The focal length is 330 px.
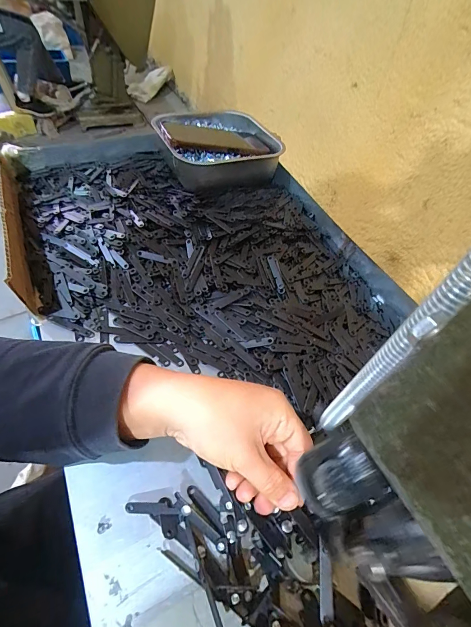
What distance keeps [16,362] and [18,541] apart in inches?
10.45

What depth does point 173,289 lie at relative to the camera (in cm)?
39.3

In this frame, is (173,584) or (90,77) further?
(90,77)

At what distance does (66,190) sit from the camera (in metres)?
0.478

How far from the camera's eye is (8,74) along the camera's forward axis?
6.325 feet

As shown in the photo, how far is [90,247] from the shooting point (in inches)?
16.15

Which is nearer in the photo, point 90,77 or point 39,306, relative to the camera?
point 39,306

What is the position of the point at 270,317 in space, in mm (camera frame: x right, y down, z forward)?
(40, 4, 377)

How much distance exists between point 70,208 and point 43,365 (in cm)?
29.0

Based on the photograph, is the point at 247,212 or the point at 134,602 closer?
the point at 134,602

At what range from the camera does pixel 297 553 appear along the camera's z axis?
244 millimetres

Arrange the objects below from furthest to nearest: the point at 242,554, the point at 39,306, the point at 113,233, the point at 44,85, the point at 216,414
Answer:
the point at 44,85
the point at 113,233
the point at 39,306
the point at 242,554
the point at 216,414

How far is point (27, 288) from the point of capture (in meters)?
0.353

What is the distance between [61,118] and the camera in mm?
2169

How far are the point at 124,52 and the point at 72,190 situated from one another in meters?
2.438

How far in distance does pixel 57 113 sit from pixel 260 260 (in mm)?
2395

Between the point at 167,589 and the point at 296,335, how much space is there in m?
0.246

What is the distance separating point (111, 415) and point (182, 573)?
129 millimetres

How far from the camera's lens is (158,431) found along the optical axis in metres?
0.242

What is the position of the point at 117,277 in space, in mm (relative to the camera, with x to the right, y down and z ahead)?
(-142, -44, 397)

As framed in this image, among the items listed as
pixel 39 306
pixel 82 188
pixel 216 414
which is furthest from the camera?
pixel 82 188

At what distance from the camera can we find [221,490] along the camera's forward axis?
272 mm

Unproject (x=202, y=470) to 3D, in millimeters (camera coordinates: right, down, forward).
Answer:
(-28, 135, 282)
